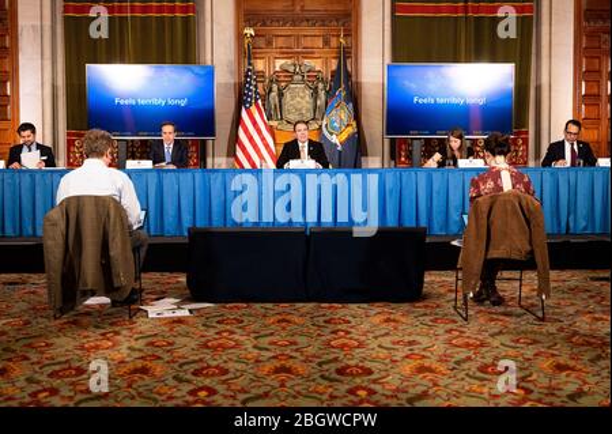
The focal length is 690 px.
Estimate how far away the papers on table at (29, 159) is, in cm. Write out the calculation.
Edge pixels: (20, 159), (40, 159)
Real size ~ 20.8 cm
Apparent size = 40 - 20 = 20 px
Distance = focal length * real size / apparent size = 690 * 20.8 / 20 = 717.6 cm
